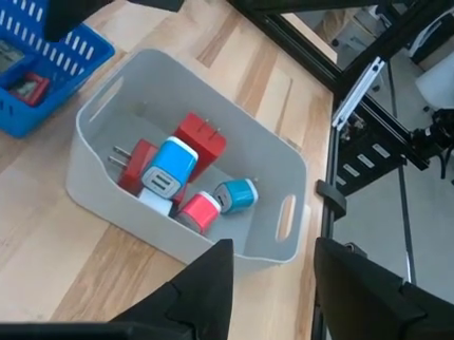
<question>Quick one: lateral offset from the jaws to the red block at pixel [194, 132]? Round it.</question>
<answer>left 0.06 metres</answer>
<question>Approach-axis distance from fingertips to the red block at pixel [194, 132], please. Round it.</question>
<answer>0.22 metres</answer>
